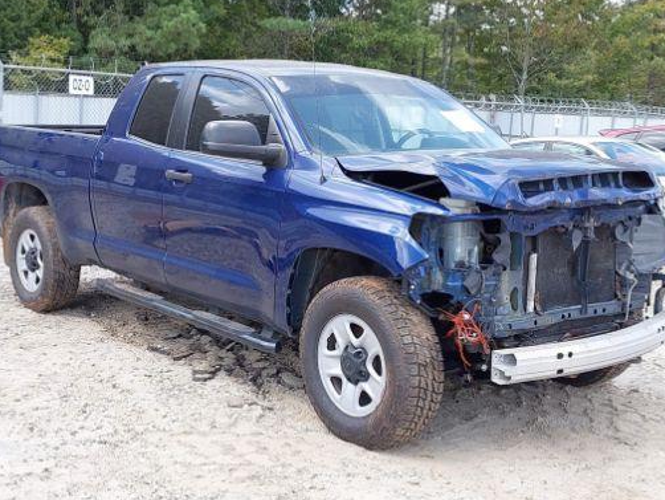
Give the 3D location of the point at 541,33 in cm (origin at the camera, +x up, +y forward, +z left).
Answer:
(1118, 4794, -1080)

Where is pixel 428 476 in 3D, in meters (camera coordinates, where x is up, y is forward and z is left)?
(-1.04, 4.29, -0.44)

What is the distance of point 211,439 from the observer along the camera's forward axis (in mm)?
4624

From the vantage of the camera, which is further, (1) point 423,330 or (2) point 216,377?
(2) point 216,377

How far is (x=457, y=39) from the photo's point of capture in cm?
5080

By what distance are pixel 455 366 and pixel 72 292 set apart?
11.2ft

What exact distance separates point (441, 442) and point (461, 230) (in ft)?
3.79

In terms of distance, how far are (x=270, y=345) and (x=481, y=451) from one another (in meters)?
1.24

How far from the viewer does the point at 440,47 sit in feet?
161

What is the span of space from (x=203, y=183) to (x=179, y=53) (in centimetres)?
3018

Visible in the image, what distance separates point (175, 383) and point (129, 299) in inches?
39.3

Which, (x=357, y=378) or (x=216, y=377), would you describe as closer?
(x=357, y=378)

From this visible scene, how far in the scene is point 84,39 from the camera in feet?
112

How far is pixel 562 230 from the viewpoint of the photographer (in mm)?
4662

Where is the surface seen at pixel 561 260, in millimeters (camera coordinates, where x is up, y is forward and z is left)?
(-53, 4740, -1161)

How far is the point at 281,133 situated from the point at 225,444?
1.71 metres

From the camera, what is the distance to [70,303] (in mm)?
7121

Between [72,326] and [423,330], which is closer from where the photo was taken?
[423,330]

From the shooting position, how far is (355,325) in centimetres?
461

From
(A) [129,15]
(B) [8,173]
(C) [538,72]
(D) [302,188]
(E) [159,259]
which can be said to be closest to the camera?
(D) [302,188]

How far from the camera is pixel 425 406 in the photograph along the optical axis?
4.31 meters

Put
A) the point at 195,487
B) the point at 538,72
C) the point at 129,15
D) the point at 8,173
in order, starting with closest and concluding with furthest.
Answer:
the point at 195,487 → the point at 8,173 → the point at 129,15 → the point at 538,72

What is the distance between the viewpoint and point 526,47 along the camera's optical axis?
48.4 meters
